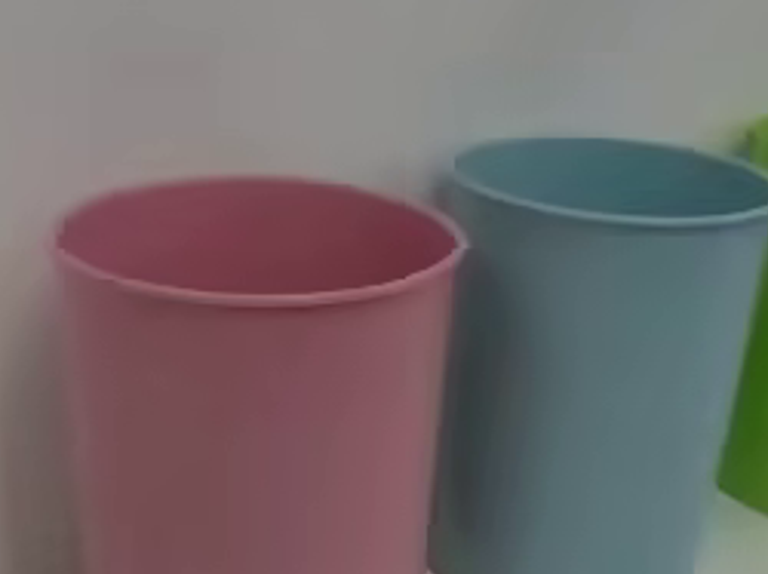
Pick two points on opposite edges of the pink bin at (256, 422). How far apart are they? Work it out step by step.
Actual span: about 14.3 cm
Opposite edges: (78, 478), (428, 478)
Apparent span = 428 - 78 = 350 px
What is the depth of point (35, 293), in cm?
55.7
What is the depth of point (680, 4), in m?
0.67
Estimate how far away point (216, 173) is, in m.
0.58
